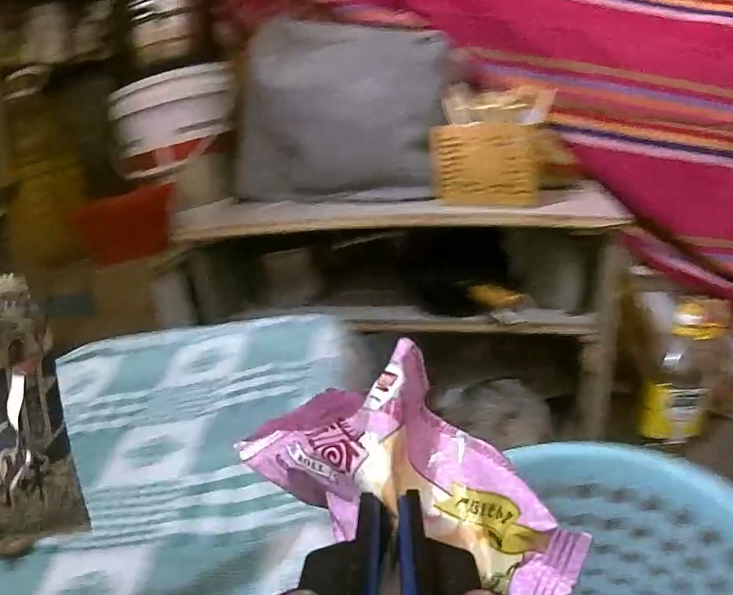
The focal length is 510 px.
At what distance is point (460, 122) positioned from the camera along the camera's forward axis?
0.796 m

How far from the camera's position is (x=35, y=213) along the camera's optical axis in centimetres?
92.1

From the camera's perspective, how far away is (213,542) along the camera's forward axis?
10.70 inches

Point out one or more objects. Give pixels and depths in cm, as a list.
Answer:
- pink wrapper [385,451]: 12.2 cm
- blue basket [696,557]: 23.5 cm

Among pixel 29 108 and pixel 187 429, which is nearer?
pixel 187 429

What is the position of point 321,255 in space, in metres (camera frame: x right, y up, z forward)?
(-0.090, 0.085, 1.010)

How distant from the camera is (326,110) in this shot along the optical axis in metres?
0.849

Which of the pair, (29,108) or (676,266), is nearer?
(29,108)

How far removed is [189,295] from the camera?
938 mm

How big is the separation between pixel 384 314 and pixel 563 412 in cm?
44.1

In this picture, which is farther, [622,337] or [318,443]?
[622,337]

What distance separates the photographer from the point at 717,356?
902 millimetres

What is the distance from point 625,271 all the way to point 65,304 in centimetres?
119.5

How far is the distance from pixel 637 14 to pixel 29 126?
4.366 ft

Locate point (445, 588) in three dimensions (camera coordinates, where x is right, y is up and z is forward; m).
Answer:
(0.014, -0.052, 0.079)

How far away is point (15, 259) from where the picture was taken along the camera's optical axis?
0.864 metres

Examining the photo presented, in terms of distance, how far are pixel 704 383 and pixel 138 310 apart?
3.737ft

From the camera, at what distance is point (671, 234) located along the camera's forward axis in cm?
99.4
